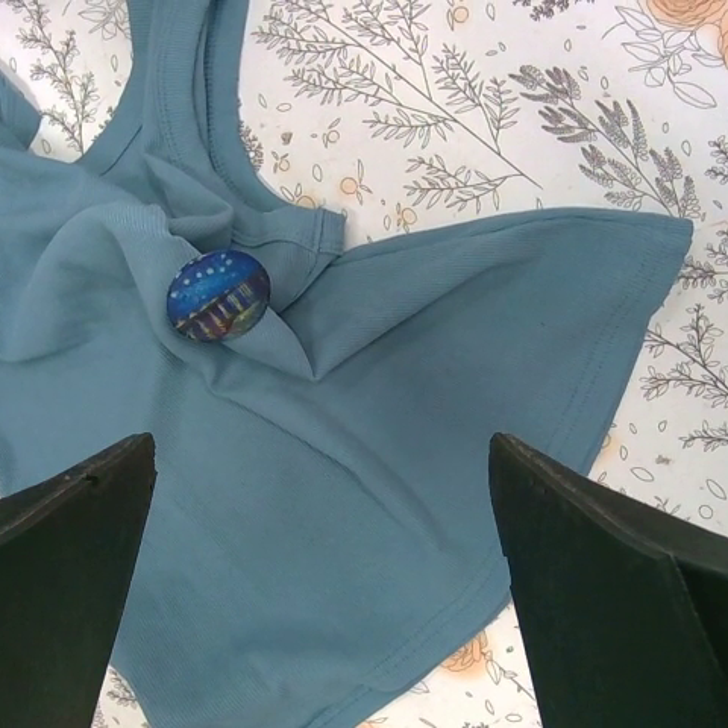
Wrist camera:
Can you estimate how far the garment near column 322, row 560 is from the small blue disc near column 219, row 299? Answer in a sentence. The real-world distance between the small blue disc near column 219, row 299 and the garment near column 322, row 560 is approximately 14.5 cm.
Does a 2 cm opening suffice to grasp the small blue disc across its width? No
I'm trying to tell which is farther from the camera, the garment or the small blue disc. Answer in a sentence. Checking the garment against the small blue disc, the farther from the camera turns out to be the garment.
